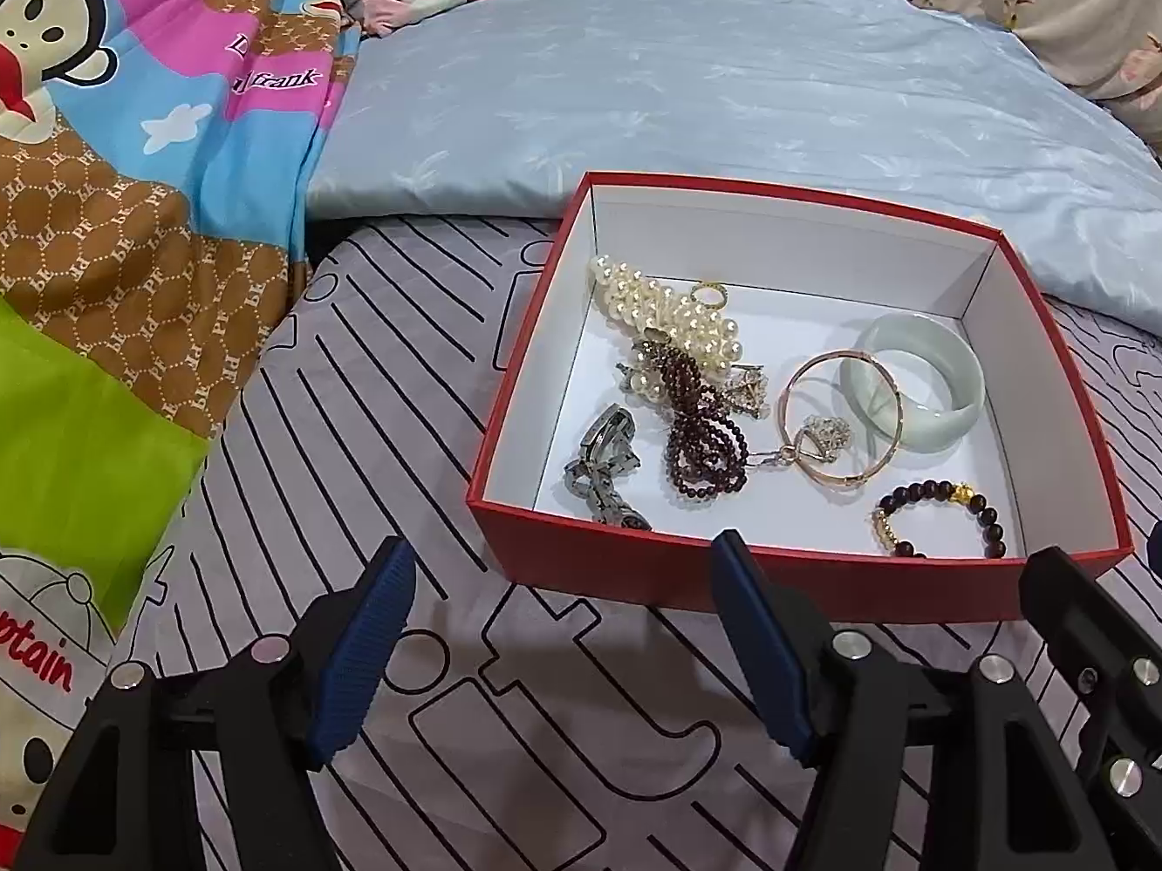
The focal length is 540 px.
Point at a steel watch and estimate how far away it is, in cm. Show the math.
Location: (606, 465)
Opposite edges: (563, 477), (639, 466)
Span in pixels = √((639 − 563)² + (477 − 466)²) = 77 px
Real span ≈ 3.0 cm
Distance = focal length × real span ÷ span in pixels = 540 × 3.0 ÷ 77 = 21.0 cm
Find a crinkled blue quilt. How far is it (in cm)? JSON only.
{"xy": [733, 85], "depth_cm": 38.3}
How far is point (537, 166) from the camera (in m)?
0.310
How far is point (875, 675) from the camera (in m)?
0.063
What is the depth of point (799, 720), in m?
0.063
